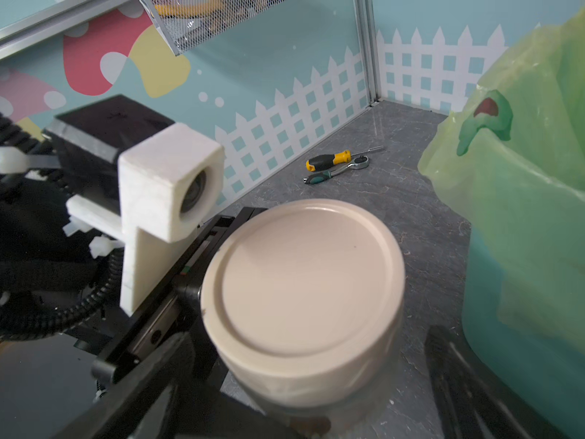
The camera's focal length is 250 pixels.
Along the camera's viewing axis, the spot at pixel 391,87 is 715 millimetres out.
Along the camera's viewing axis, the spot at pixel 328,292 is 88 millimetres out.
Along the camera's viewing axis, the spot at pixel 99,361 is 107 millimetres out.
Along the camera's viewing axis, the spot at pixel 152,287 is 128 millimetres out.
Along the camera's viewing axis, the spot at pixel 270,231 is 110 millimetres out.
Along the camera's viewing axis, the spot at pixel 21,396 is 474 millimetres out.
